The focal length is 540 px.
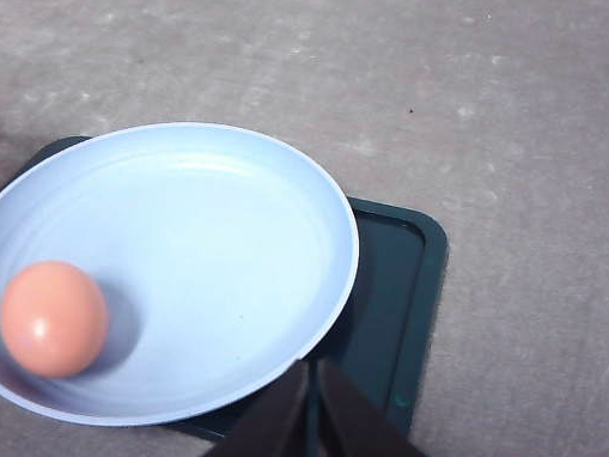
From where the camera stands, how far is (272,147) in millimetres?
329

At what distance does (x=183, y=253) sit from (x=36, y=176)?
0.307 ft

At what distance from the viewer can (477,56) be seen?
0.459 metres

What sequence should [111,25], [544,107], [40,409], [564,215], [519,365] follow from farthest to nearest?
1. [111,25]
2. [544,107]
3. [564,215]
4. [519,365]
5. [40,409]

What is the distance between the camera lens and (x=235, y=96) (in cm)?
41.7

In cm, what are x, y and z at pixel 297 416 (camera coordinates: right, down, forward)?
(-0.1, 3.3, 9.4)

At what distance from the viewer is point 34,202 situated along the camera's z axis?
0.305 metres

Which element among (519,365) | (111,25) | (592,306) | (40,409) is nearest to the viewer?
(40,409)

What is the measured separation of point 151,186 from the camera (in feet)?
1.085

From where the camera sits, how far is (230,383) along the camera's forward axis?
24.1cm

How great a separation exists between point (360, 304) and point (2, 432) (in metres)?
0.176

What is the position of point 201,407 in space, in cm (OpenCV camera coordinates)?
(-4.1, 7.1, 21.3)

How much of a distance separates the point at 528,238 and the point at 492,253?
0.026m

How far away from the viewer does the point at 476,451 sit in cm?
23.4

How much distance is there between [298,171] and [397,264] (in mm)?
80

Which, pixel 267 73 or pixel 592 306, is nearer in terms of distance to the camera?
pixel 592 306

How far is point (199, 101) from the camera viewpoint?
1.352 feet

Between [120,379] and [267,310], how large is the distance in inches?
2.99

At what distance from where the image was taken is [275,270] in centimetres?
29.2

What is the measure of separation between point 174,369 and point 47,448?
61 mm

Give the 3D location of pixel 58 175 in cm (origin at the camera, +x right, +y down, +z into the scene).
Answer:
(-14.1, -3.0, 31.5)

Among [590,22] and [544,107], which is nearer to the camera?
[544,107]

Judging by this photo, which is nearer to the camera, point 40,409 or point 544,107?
point 40,409
